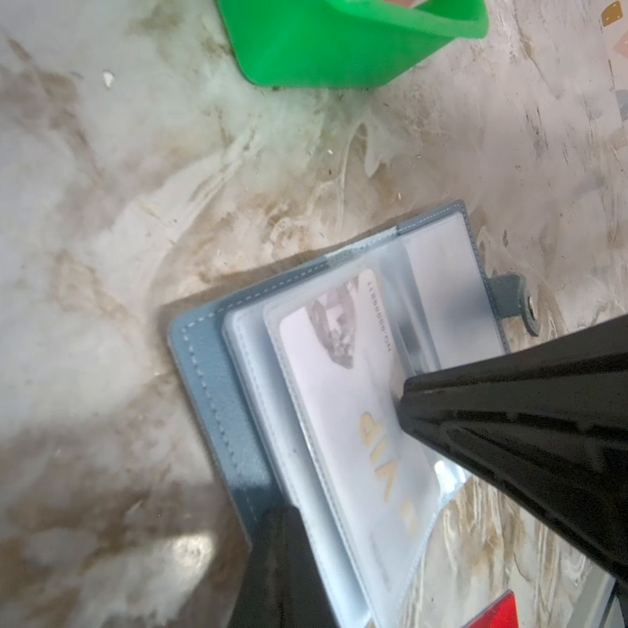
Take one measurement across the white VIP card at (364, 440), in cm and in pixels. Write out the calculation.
Real size ≈ 8.8 cm
Edges: (321, 294), (408, 586)
Apparent size = √((408 - 321)² + (586 - 294)²) = 305 px
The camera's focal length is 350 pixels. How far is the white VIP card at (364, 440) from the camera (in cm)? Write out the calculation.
Distance from the camera = focal length × real size / apparent size = 350 × 8.8 / 305 = 10.1 cm
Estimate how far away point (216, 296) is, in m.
0.10
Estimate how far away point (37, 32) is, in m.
0.08
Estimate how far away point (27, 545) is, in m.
0.07
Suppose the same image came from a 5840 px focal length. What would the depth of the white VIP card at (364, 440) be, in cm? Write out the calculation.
Distance from the camera = focal length × real size / apparent size = 5840 × 8.8 / 305 = 168.5 cm
